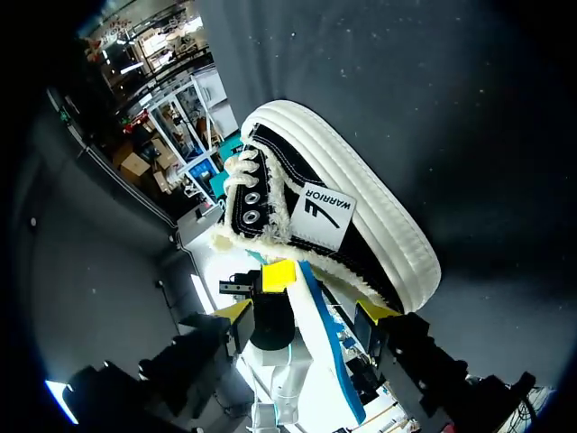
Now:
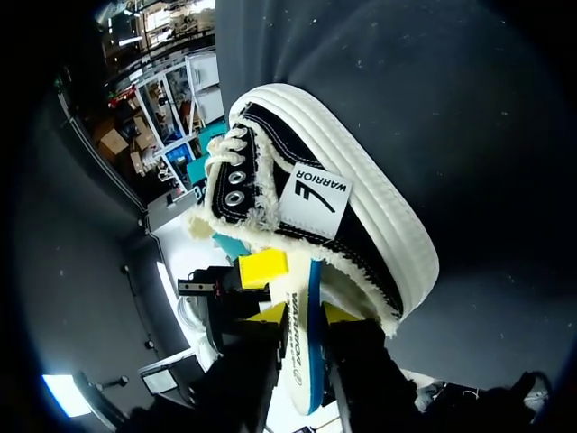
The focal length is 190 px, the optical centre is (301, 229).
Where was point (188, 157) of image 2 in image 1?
[212, 171]
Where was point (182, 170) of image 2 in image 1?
[207, 185]
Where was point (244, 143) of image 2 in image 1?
[257, 165]
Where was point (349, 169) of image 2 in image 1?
[350, 185]
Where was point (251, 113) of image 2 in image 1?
[259, 134]
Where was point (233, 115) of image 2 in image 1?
[244, 136]
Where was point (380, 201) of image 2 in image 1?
[379, 214]
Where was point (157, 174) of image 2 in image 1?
[183, 191]
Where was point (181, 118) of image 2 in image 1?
[199, 135]
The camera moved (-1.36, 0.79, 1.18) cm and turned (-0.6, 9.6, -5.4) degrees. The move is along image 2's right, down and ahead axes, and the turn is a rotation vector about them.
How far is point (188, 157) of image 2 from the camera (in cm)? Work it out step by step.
Match in image 1: (212, 171)
Lens distortion: too large to triangulate
Depth ≈ 264.4 cm
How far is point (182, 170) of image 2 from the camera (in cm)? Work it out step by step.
Match in image 1: (207, 185)
Lens distortion: too large to triangulate
Depth ≈ 296.2 cm
